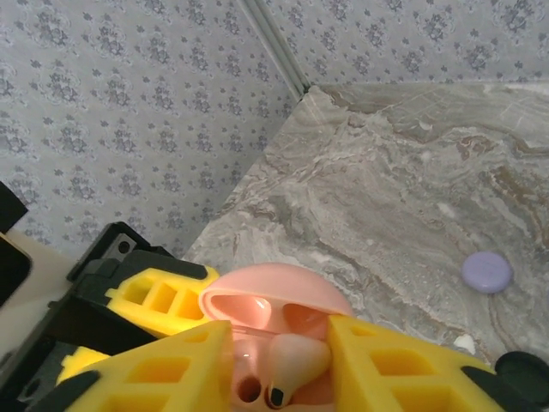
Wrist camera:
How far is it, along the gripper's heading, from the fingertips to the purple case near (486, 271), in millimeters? Approximately 240mm
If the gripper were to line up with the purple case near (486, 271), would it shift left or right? Right
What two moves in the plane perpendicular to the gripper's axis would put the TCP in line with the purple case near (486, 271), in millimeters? 240mm right / 157mm down
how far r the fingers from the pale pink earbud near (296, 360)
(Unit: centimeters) Approximately 1.0cm
